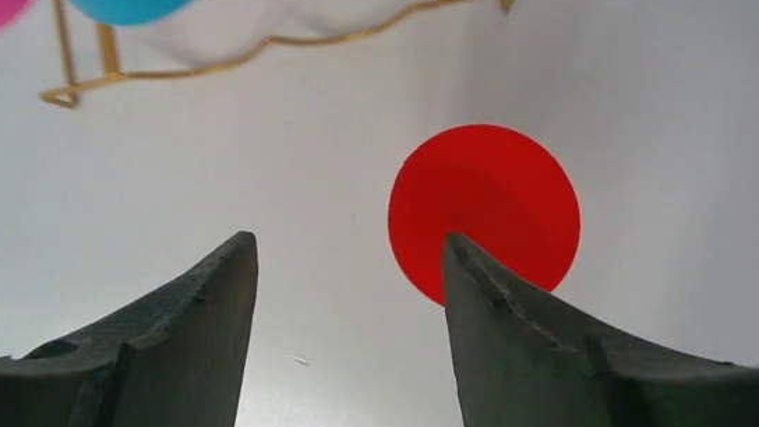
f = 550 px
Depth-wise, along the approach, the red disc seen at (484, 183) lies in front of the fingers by 70 millimeters.
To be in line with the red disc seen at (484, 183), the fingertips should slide 60 millimeters to the right.
